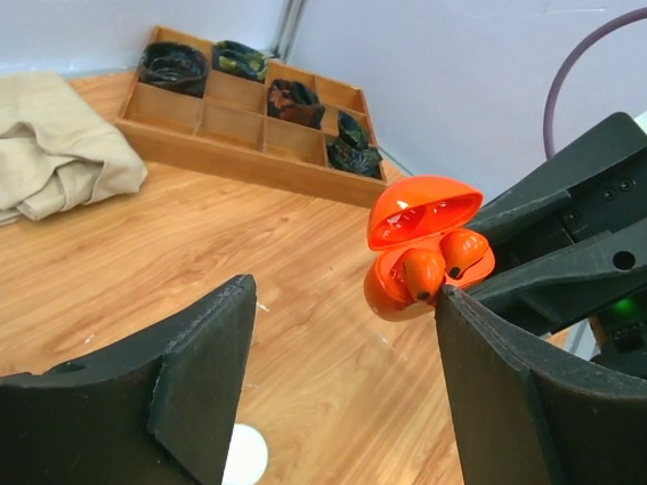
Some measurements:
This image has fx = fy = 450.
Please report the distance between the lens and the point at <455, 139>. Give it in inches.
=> 29.8 inches
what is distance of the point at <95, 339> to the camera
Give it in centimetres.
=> 38.8 centimetres
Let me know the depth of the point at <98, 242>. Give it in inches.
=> 17.8 inches
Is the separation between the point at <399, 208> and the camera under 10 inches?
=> Yes
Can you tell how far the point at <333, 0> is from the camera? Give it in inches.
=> 31.6 inches
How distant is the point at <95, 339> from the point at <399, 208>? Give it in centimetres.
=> 34.2 centimetres
